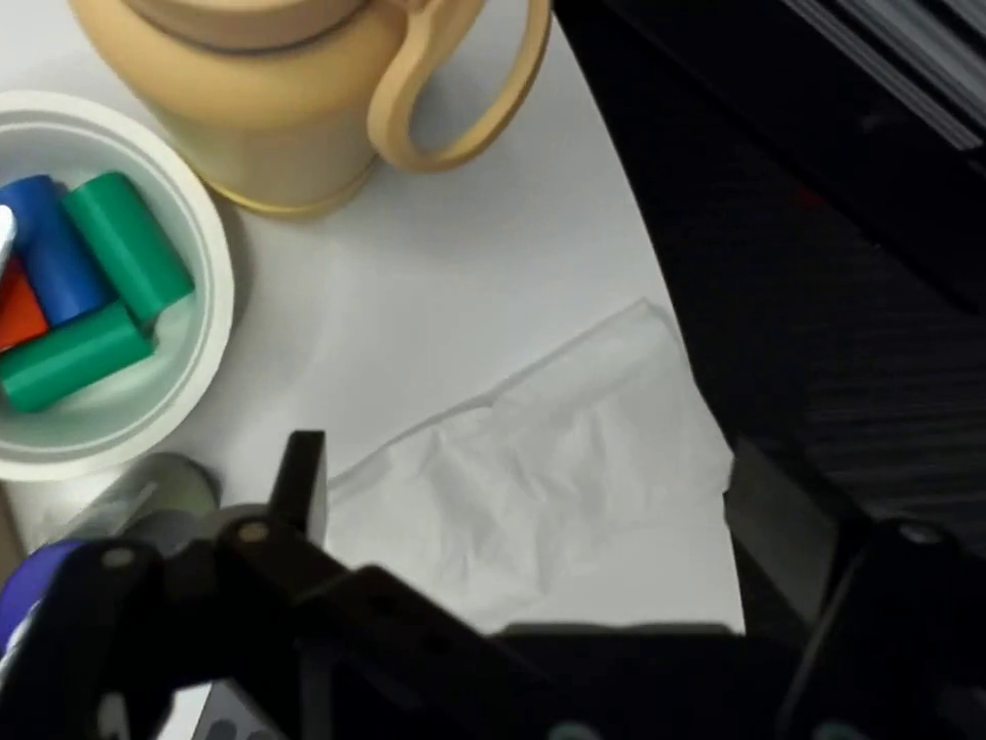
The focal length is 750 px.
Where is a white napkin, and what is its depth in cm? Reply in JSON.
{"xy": [488, 505], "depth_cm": 38.5}
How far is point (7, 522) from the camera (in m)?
0.365
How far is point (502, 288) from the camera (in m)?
0.376
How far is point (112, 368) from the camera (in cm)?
33.8
